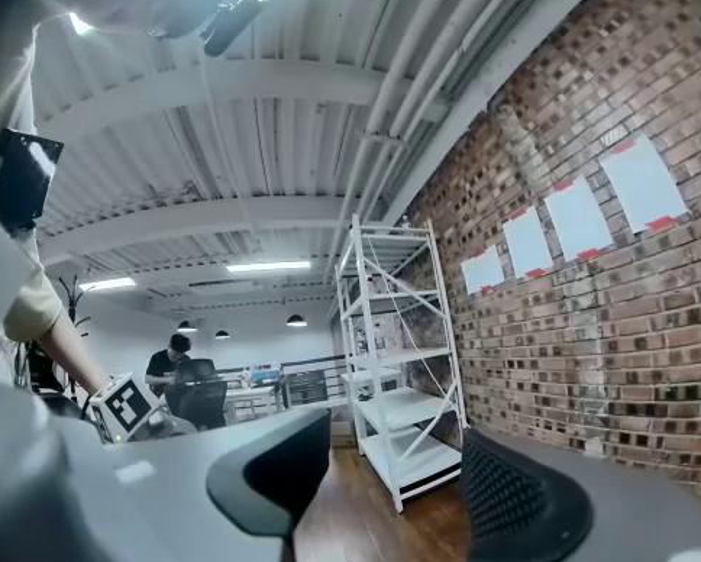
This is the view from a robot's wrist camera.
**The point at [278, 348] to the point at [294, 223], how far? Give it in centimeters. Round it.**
About 338 cm, straight-line.

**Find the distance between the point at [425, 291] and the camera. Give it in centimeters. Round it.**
About 144 cm.

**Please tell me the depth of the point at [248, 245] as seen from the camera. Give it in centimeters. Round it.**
Estimated at 363 cm.

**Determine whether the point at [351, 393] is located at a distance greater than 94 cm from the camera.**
Yep.

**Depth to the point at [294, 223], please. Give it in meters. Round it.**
Roughly 2.59 m.

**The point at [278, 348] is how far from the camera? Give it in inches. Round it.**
About 194 in from the camera.

